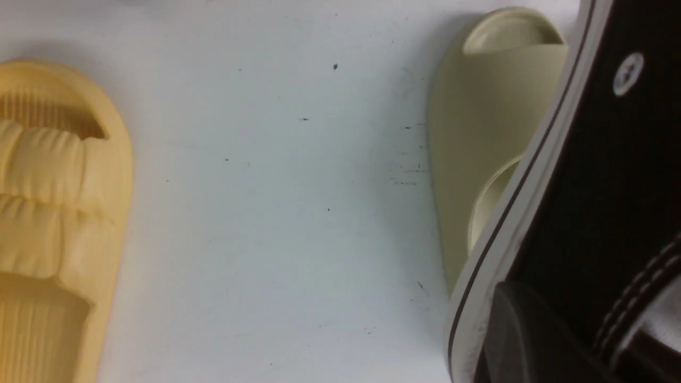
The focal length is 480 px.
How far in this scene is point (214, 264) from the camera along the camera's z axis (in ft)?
1.152

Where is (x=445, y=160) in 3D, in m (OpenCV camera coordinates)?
(0.074, -0.026, 0.346)

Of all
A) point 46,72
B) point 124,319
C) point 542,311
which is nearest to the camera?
point 542,311

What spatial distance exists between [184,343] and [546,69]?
31.6 centimetres

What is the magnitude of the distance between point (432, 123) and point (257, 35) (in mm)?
146

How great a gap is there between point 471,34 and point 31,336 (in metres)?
0.370

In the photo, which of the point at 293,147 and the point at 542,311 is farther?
the point at 293,147

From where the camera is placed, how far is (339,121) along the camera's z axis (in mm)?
365

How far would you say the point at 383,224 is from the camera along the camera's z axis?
0.367 m

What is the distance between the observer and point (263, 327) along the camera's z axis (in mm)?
354

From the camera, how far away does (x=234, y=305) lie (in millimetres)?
352

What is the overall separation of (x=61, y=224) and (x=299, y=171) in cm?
15.7

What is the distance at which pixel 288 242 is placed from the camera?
1.174 feet

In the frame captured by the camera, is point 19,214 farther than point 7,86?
No

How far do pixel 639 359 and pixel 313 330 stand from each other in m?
0.289

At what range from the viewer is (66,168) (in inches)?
11.58

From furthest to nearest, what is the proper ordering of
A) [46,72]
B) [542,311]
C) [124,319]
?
[124,319], [46,72], [542,311]

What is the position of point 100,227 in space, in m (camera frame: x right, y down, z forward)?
(-0.154, 0.019, 0.307)

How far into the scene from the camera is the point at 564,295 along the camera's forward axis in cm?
10.7

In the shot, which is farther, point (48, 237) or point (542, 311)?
point (48, 237)

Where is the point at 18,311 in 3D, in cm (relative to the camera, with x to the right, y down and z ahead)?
(-21.6, 7.6, 32.1)

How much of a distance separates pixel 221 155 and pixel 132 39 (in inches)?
4.09

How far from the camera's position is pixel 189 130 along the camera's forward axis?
0.351 meters
